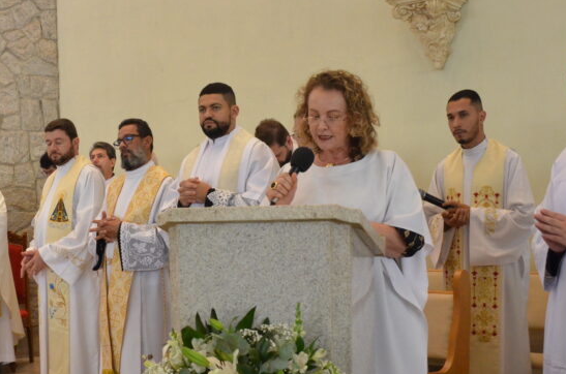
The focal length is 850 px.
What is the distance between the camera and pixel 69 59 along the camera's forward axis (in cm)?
844

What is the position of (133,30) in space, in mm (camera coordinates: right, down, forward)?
(-1428, -1498, 8167)

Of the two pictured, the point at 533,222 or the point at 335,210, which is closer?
the point at 335,210

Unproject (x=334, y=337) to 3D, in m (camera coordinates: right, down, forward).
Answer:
(0.13, 0.39, 2.19)

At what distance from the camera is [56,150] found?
6028 millimetres

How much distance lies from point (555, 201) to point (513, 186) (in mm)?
1796

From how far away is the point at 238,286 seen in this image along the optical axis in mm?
2218

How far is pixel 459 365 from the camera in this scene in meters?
4.47

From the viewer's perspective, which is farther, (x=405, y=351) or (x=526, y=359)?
(x=526, y=359)

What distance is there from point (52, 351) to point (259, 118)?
2.86 m

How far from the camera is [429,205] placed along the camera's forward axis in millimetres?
5234

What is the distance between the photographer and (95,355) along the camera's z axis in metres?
5.58

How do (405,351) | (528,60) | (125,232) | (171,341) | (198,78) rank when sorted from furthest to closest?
(198,78), (528,60), (125,232), (405,351), (171,341)

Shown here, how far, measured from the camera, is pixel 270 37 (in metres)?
7.49

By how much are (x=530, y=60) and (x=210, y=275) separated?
4.78 meters

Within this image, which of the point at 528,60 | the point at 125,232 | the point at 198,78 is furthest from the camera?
the point at 198,78

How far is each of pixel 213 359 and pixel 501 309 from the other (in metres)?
3.39

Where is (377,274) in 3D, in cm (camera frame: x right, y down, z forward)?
(31, 29, 287)

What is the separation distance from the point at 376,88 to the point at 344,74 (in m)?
4.05

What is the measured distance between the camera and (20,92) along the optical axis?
30.0ft

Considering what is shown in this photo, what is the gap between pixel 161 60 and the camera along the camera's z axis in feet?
26.3

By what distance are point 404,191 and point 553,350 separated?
927 mm

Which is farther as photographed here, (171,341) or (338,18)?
(338,18)
